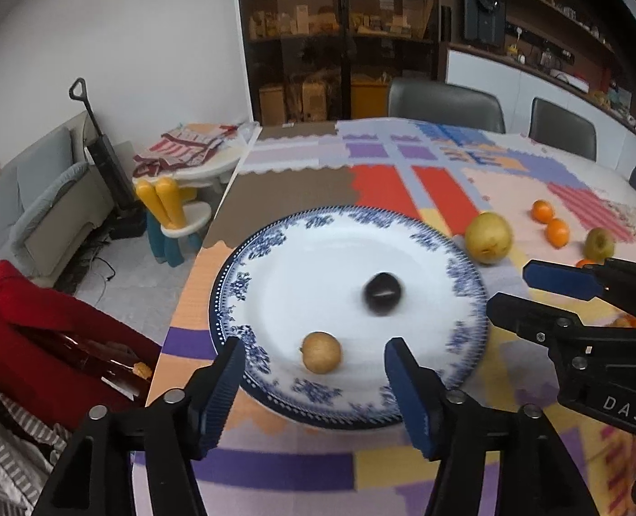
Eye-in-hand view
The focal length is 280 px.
Estimate depth: the yellow pear seen at <489, 238>. Answer in centimeters.
Answer:
21.1 cm
Which has the lower depth value, pixel <211, 106> or the dark plum seen at <382, 293>?
Answer:
The dark plum seen at <382, 293>
Which one is deeper in the image, the small brown fruit seen at <321, 352> or the blue-rimmed white plate seen at <273, 253>?
Answer:
The blue-rimmed white plate
Checking: how far is pixel <238, 238> from my camera right now? Answer in centimeters.
Answer:
27.5 cm
What's nearer the camera in this picture, pixel <422, 357> or pixel <196, 120>?
Answer:
Pixel <422, 357>
